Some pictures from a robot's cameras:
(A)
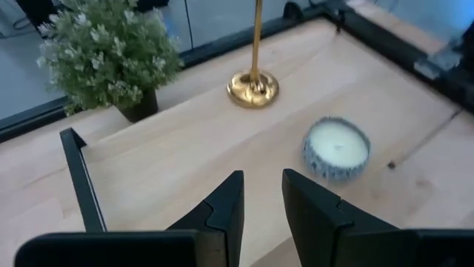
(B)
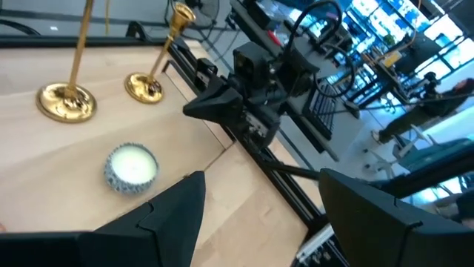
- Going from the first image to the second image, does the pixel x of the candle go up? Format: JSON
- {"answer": "no"}
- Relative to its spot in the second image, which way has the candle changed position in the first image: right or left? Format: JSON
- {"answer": "right"}
